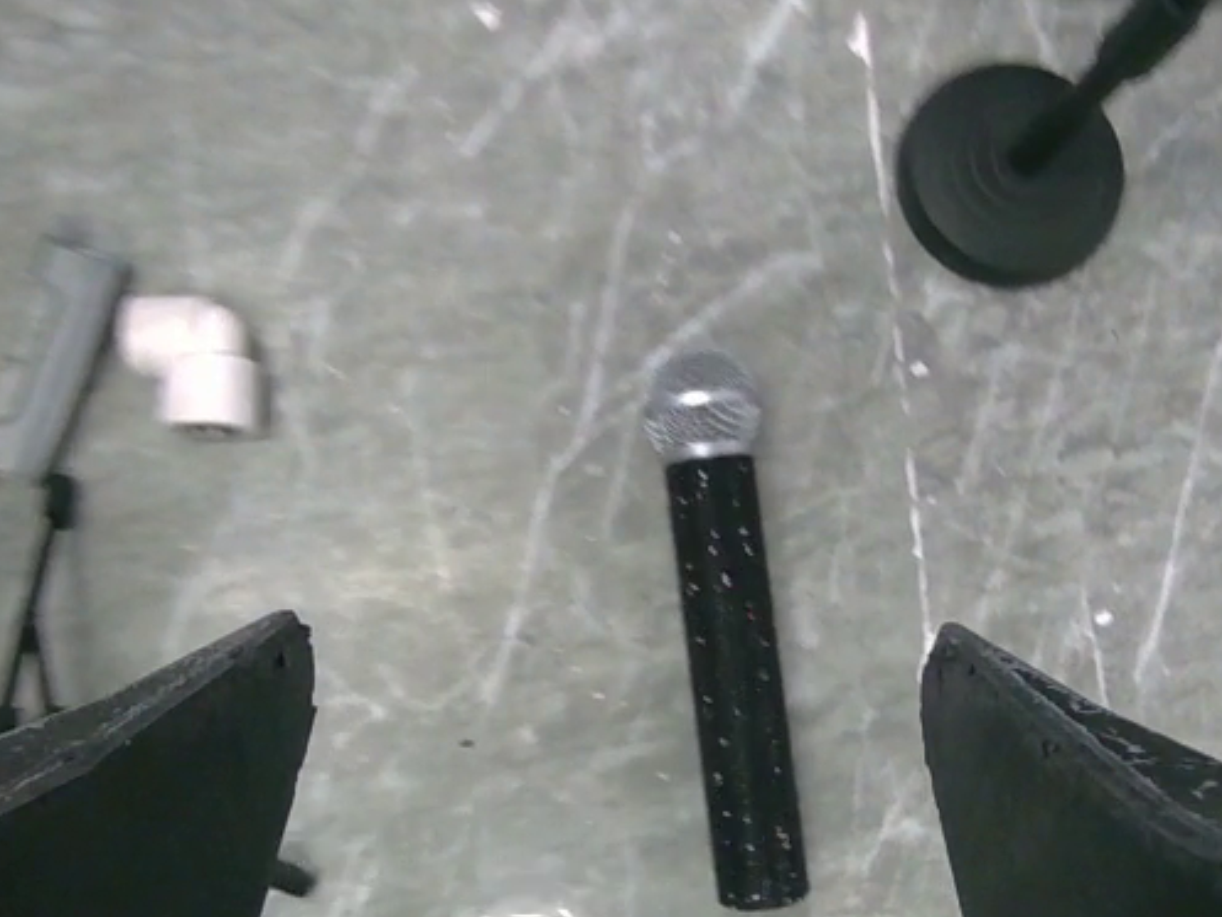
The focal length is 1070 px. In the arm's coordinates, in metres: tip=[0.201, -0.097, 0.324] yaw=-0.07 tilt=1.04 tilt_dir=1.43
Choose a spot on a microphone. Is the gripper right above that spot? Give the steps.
Microphone: at (704, 409)
Where the gripper would land: (554, 656)
Offset right in the picture ~ 0.060 m
Offset up in the picture ~ 0.104 m
Picture right, in the arm's axes = (cos(yaw), sin(yaw)) = (cos(-0.07), sin(-0.07)) = (0.998, -0.070)
Picture up, in the arm's axes = (-sin(yaw), cos(yaw)) = (0.070, 0.998)
Move = offset right * picture right + offset up * picture up = 0.060 * (0.998, -0.070) + 0.104 * (0.070, 0.998) = (0.067, 0.100) m
Target = tip + move = (0.201, -0.097) + (0.067, 0.100) = (0.268, 0.003) m
Length of the move = sqrt(0.067**2 + 0.100**2) = 0.120 m
Lined up (within 0.02 m)? 0.120 >= 0.02, so no
